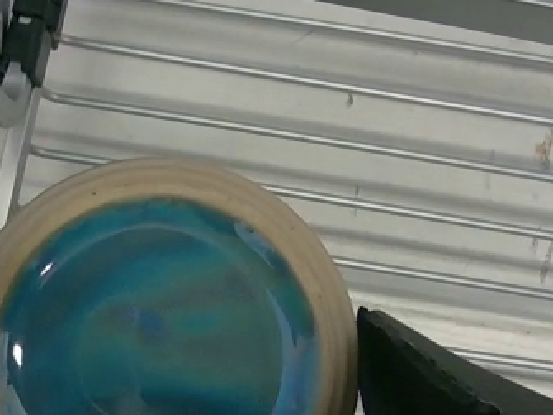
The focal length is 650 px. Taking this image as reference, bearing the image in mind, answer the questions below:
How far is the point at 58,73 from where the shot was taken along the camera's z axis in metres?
0.295

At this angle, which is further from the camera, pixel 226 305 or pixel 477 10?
pixel 226 305

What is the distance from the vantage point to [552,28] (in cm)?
10.1

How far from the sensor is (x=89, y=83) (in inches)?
11.64

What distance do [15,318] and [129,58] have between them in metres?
0.206

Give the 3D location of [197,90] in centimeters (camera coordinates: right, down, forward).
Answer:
(-3.7, -5.4, 30.2)

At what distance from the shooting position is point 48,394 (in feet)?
0.380

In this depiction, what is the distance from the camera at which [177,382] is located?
12.0cm

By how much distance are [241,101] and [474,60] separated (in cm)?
11.3

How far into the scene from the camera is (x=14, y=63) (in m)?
0.209

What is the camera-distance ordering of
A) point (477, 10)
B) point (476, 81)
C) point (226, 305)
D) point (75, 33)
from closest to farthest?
point (477, 10) → point (226, 305) → point (75, 33) → point (476, 81)

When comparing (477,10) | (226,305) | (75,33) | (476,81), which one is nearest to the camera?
(477,10)

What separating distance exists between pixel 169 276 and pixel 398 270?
191 millimetres

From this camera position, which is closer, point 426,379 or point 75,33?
point 426,379

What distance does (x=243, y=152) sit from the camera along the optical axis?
29.8cm

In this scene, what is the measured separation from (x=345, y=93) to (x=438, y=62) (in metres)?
0.047

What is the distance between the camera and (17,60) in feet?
0.683

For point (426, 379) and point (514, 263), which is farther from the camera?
point (514, 263)

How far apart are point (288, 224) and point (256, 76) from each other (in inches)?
7.40

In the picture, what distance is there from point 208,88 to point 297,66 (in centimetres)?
4.3

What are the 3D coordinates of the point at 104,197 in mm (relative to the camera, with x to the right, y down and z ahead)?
(-34, -2, 124)

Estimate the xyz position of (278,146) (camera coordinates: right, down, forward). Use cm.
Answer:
(0.0, -2.8, 30.1)

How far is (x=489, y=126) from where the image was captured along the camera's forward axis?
0.317 m
